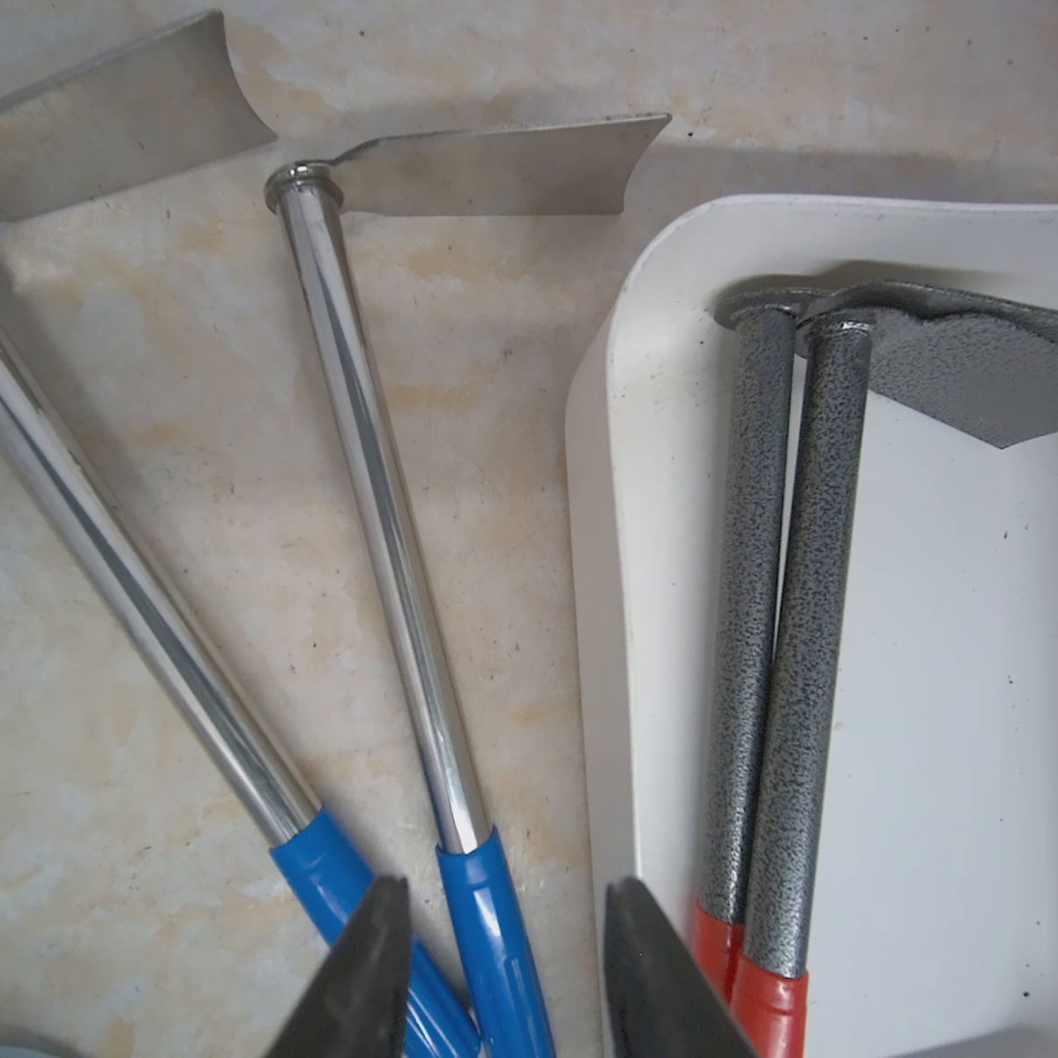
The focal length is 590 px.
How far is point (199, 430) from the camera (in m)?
0.227
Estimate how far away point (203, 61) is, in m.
0.183
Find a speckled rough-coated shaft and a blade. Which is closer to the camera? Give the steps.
Speckled rough-coated shaft: pixel (838, 336), depth ≈ 22.5 cm
Blade: pixel (138, 115), depth ≈ 19.5 cm
Comparison: 19.5 < 22.5
Answer: blade
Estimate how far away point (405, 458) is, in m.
0.240
